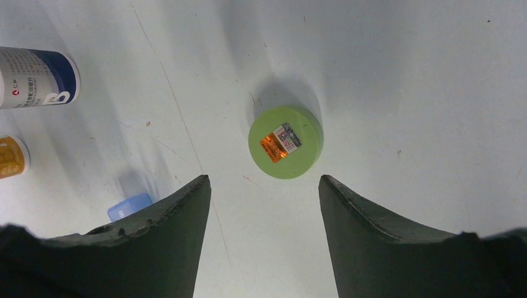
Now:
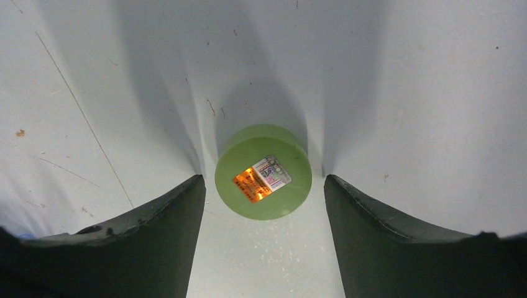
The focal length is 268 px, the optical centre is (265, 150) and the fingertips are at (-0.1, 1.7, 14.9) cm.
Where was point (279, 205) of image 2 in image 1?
[294, 166]
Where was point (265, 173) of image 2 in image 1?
[282, 137]
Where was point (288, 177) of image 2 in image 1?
[299, 142]
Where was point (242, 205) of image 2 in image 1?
[267, 165]
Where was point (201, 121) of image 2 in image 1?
[245, 108]
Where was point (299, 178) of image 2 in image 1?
[308, 143]
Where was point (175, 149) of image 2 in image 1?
[229, 130]
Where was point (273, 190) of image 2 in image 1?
[288, 153]
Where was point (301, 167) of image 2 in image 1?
[308, 133]
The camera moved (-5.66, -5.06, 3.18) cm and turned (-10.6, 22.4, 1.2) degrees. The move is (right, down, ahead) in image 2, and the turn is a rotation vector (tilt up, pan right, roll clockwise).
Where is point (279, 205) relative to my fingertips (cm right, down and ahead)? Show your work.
In image 1: (294, 166)
Lens distortion: small
Corrected for the turn = (294, 166) rotated by (10.6, -22.4, -1.2) degrees = (186, 116)
Disparity in x = 186 - 279 = -93 px
Pixels from centre = 186 - 265 = -79 px
Depth = (focal length · move right - pixels from centre · move ahead) / disparity = (268 · (-5.66) - (-79) · 3.18) / (-93) = (-1516.88 - (-251.22)) / (-93) = -1265.66 / (-93) = 13.6 cm
Right of the camera = (x - centre x) · depth / focal length = (279 - 265) · 13.6 / 268 = 0.7 cm
Down from the camera = (y - centre y) · depth / focal length = (205 - 150) · 13.6 / 268 = 2.8 cm
Offset = (right, down, depth) - fingertips = (0.7, 2.8, 13.6) - (-0.1, 1.7, 14.9) = (0.8, 1.1, -1.3) cm
If I closed now, would that point be between the fingertips? yes
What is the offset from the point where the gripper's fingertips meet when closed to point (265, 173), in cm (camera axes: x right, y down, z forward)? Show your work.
In image 1: (282, 137)
Lens distortion: small
Corrected for the turn = (282, 137) rotated by (10.6, -22.4, -1.2) degrees = (172, 84)
Disparity in x = 172 - 265 = -93 px
Pixels from centre = 172 - 265 = -93 px
Depth = (focal length · move right - pixels from centre · move ahead) / disparity = (268 · (-5.66) - (-93) · 3.18) / (-93) = (-1516.88 - (-295.74)) / (-93) = -1221.14 / (-93) = 13.1 cm
Right of the camera = (x - centre x) · depth / focal length = (265 - 265) · 13.1 / 268 = 0.0 cm
Down from the camera = (y - centre y) · depth / focal length = (173 - 150) · 13.1 / 268 = 1.1 cm
Offset = (right, down, depth) - fingertips = (0.0, 1.1, 13.1) - (-0.1, 1.7, 14.9) = (0.1, -0.6, -1.8) cm
If I closed now, would that point be between the fingertips? no
